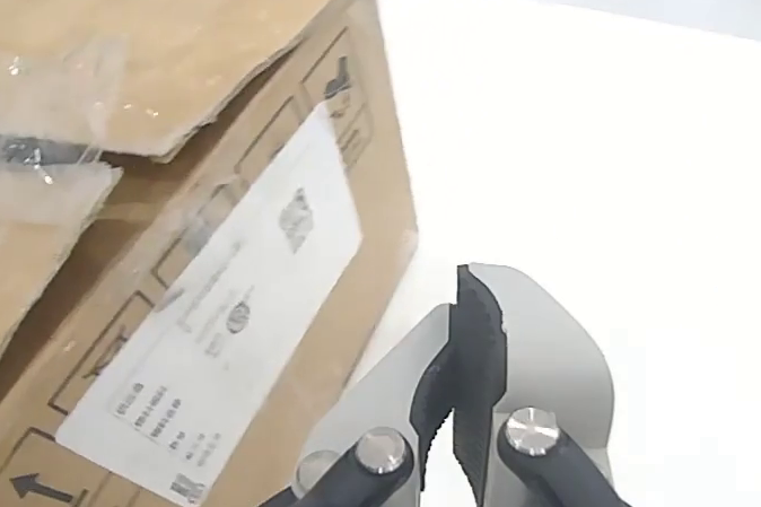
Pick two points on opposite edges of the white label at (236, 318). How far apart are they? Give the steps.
True span ≈ 12.7 cm
Endpoints: (123, 475), (344, 170)
Apparent span = √((344 - 123)² + (475 - 170)²) = 377 px
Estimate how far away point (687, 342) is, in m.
0.288
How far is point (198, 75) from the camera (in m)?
0.152
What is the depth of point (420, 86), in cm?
39.9
